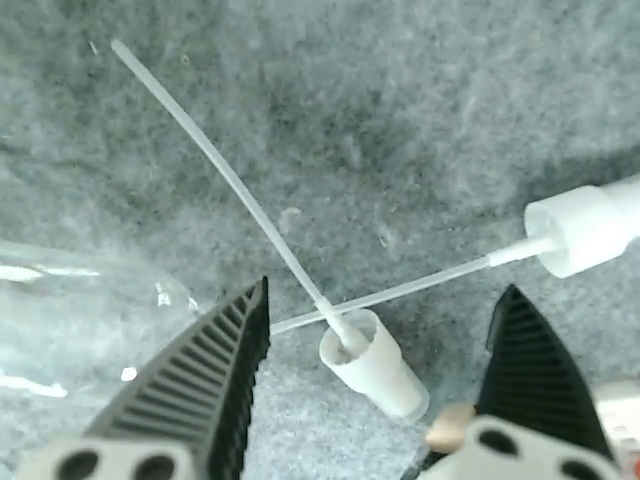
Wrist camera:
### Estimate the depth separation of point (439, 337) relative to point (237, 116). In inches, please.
1.1 inches

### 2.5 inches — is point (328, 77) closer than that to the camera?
Nope

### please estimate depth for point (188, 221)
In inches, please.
6.1 inches

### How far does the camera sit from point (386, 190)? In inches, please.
5.8 inches

